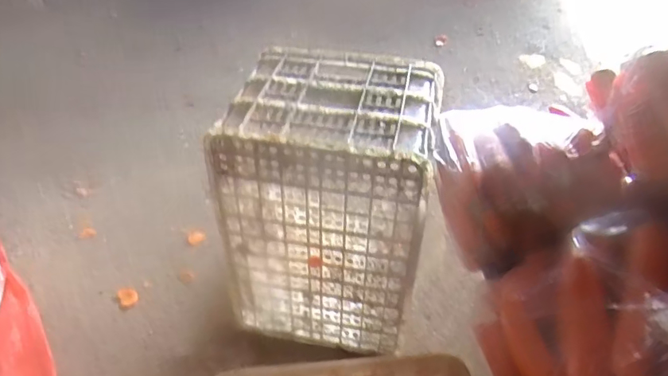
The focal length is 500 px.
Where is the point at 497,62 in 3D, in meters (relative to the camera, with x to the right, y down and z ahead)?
(0.578, -0.443, 1.773)

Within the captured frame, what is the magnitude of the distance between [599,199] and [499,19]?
1451 millimetres

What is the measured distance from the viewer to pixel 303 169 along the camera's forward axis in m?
0.73

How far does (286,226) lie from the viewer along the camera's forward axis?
2.636ft

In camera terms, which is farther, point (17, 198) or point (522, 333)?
point (17, 198)

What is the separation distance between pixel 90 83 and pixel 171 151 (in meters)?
0.57

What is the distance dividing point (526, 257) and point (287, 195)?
393 mm

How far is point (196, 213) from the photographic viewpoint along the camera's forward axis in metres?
1.23

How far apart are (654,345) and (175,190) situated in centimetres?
107.7

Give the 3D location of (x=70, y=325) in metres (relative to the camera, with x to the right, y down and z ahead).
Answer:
(-0.522, 0.272, 0.992)

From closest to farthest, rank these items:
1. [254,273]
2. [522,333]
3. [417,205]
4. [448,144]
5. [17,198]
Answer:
1. [522,333]
2. [417,205]
3. [448,144]
4. [254,273]
5. [17,198]

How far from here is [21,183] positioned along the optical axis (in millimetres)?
1259

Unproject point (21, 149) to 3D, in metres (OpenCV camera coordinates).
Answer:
(-0.853, -0.105, 1.365)

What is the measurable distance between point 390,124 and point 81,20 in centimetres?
185.7

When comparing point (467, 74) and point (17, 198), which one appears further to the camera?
point (467, 74)

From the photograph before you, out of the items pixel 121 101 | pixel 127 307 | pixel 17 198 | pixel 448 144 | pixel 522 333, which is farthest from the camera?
pixel 121 101

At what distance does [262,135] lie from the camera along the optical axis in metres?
0.70

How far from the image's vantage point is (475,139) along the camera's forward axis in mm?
801

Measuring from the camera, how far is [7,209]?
3.915 feet

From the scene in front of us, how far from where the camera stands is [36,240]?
1142 millimetres

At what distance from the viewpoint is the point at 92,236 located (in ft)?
3.86

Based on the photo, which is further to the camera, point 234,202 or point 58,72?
point 58,72

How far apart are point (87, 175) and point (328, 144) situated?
894mm
